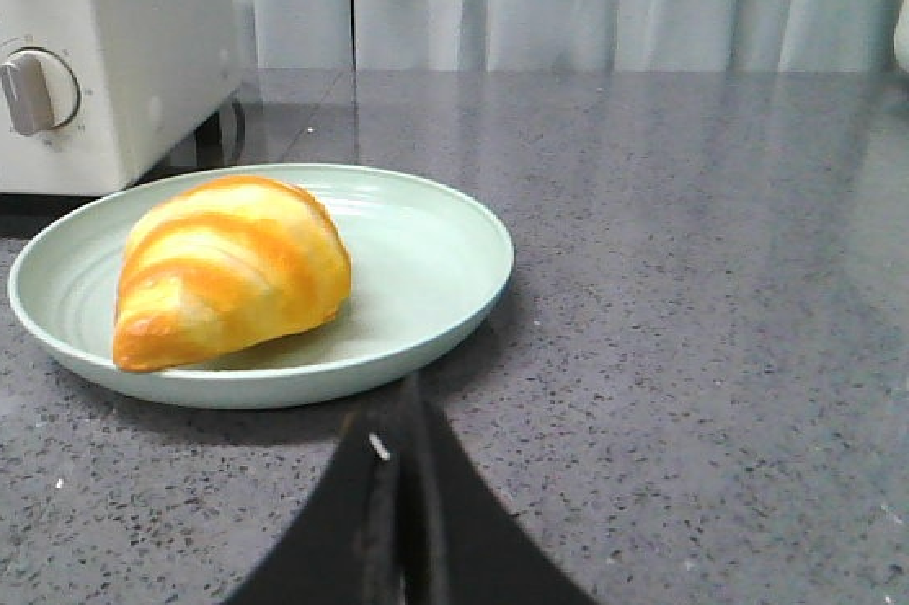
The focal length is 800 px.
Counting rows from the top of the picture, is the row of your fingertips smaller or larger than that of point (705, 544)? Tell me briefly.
The row number is smaller for the fingertips.
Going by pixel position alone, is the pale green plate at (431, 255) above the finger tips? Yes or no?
Yes.
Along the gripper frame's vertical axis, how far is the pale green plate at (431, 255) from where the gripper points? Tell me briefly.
Shift 6.0 cm down.
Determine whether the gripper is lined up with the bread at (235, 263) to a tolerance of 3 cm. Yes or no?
No
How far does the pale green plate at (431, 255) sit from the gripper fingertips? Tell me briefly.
Approximately 25.5 cm.
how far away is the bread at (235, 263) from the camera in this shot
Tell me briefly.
I'd estimate 26.1 cm.
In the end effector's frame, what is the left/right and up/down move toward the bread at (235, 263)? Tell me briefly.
Move the gripper 5.1 cm left and 2.4 cm down.
